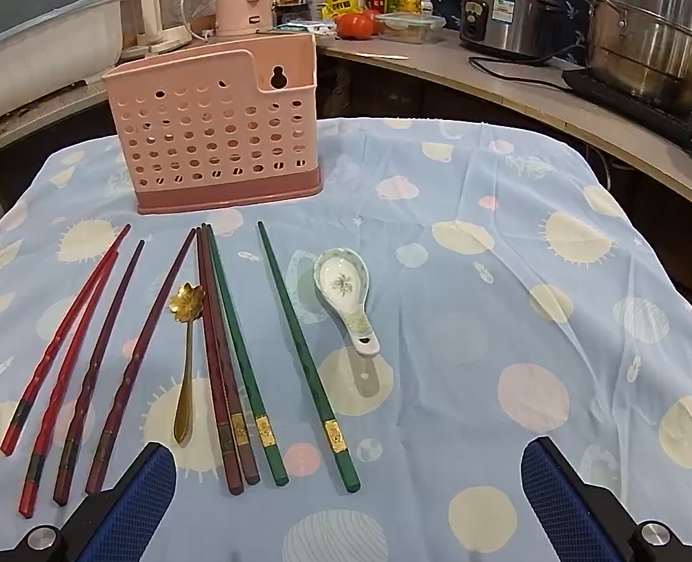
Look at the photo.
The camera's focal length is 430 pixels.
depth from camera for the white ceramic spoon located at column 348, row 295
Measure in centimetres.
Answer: 29.0 centimetres
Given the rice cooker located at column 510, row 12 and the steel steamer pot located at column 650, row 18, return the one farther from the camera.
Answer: the rice cooker
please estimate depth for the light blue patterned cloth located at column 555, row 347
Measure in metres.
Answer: 0.251 metres
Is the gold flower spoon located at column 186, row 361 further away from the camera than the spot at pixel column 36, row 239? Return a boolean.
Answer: false
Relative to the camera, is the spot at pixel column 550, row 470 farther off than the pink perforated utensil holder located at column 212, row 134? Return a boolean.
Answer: false
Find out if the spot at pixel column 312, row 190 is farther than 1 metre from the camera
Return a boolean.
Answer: false
